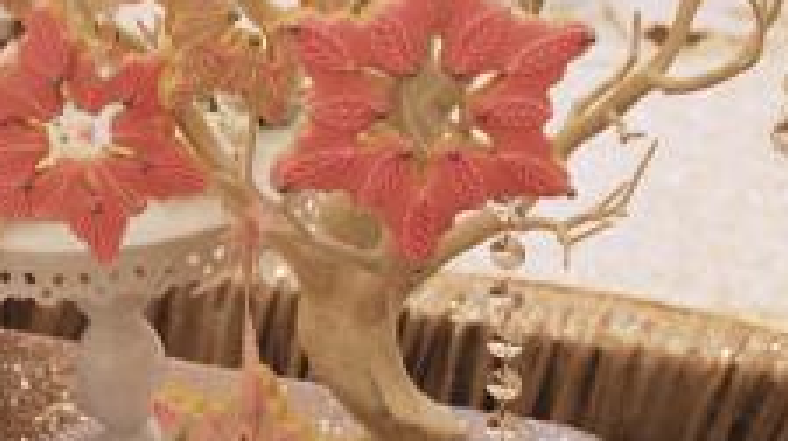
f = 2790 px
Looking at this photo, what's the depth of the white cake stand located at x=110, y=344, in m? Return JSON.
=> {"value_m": 1.33}
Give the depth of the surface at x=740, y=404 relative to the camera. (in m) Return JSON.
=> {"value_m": 1.73}
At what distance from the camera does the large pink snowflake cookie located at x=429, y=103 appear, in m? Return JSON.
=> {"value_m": 0.98}
